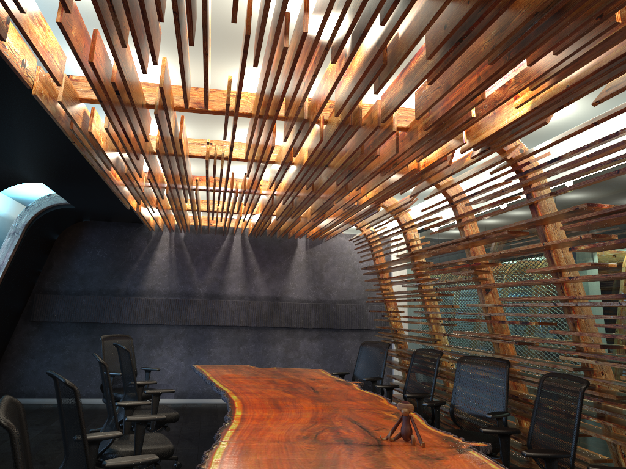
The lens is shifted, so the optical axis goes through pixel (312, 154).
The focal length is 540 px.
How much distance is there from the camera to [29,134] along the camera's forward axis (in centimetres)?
473

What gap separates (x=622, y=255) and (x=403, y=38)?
3605mm

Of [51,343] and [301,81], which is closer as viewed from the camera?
[301,81]

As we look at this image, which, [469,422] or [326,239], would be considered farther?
[326,239]

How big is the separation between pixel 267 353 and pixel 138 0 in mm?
8518

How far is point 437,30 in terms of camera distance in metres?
2.74

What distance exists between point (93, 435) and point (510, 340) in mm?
3694

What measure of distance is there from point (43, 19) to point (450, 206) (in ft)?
13.6

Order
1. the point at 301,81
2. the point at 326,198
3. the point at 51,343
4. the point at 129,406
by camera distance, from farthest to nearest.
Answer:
the point at 51,343
the point at 326,198
the point at 129,406
the point at 301,81

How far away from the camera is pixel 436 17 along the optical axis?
8.03 ft

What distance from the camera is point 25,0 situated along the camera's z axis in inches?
98.5

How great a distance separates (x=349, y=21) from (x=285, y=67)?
795 millimetres

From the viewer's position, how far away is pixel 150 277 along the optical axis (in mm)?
9716

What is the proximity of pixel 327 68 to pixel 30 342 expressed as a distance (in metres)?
8.37

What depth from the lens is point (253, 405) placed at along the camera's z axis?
4.54 metres

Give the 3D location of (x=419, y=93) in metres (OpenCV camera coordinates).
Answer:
(0.74, -0.42, 3.71)

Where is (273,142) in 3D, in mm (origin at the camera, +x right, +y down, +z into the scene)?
(-330, -97, 4483)

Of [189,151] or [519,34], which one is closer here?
[519,34]

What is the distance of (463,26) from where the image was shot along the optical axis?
8.50ft

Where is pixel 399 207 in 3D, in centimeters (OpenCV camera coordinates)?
(107, 67, 664)

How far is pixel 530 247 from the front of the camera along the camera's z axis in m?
4.34

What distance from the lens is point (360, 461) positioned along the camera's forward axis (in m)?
2.95

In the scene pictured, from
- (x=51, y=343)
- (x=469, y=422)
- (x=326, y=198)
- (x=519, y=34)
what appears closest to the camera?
(x=519, y=34)
